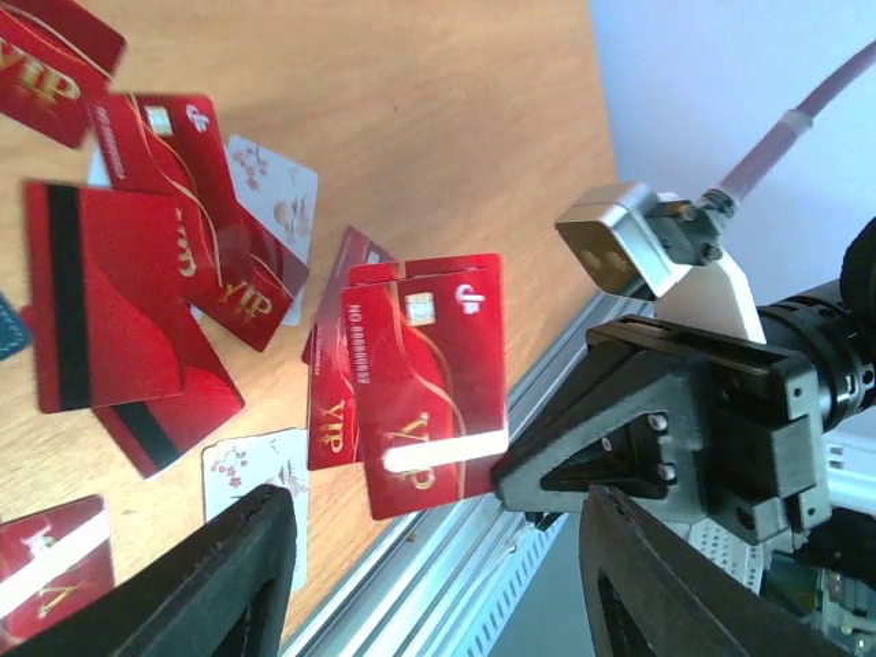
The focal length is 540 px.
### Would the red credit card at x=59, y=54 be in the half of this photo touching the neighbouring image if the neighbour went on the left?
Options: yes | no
yes

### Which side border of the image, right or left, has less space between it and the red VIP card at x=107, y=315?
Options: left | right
left

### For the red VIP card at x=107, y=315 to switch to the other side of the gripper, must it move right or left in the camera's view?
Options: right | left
right

